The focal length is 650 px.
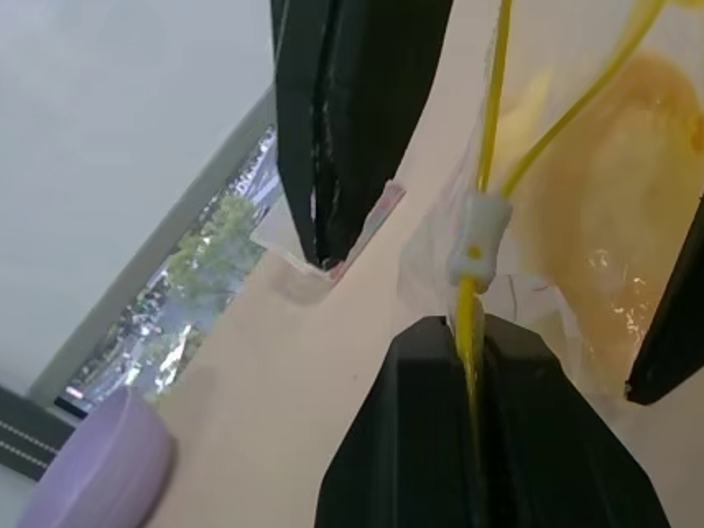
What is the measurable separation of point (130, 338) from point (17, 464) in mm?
167

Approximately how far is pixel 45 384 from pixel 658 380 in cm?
71.0

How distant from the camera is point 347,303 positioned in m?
0.369

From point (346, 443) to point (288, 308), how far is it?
37.2 cm

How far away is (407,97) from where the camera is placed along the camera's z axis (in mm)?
90

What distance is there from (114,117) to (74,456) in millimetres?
390

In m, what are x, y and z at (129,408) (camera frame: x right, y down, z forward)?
(-0.136, 0.089, 0.403)

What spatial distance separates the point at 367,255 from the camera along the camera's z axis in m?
0.390

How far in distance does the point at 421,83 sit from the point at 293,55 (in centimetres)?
2.0

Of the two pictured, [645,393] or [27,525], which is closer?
[645,393]

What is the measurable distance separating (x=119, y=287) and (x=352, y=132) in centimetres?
68.1

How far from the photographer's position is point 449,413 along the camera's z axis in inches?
2.69

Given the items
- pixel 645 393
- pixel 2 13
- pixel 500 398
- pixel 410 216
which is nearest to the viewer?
pixel 500 398

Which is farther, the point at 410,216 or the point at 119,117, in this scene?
the point at 119,117

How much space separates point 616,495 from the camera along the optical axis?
61 millimetres

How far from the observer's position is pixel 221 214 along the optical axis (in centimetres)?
77.0

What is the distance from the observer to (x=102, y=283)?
713 millimetres

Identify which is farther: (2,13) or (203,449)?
(2,13)

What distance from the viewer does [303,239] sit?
0.095 m

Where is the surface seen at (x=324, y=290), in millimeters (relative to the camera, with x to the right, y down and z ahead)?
(-16, 17, 409)

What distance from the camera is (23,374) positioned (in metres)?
0.684

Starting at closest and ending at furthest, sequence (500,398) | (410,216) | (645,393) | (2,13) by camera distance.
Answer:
(500,398) → (645,393) → (410,216) → (2,13)

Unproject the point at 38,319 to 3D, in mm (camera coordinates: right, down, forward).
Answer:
(-323, 58, 688)
